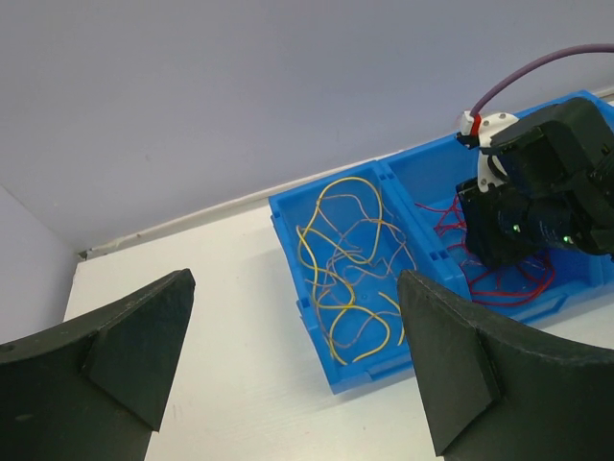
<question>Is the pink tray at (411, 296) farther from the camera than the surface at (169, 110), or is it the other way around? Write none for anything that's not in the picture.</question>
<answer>none</answer>
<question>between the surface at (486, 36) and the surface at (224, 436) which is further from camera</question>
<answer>The surface at (486, 36).</answer>
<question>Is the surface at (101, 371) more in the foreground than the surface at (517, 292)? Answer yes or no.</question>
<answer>Yes.</answer>
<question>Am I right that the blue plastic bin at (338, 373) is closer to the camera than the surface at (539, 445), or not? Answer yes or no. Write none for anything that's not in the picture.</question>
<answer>No.</answer>
